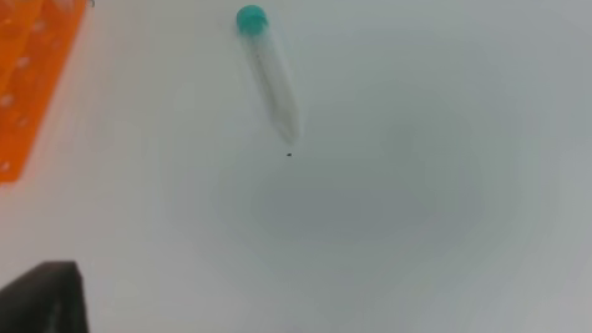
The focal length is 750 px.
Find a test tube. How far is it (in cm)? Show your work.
Position in the image: (267, 74)
Edges: (254, 80), (285, 70)
Size in the image = √((285 - 254)² + (80 - 70)²) = 33 px
True size ≈ 2.2 cm
Distance from the camera = focal length · true size / size in the image = 750 · 2.2 / 33 = 50.0 cm
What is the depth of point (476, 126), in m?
0.468
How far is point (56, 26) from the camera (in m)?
0.527
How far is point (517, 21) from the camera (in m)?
0.527
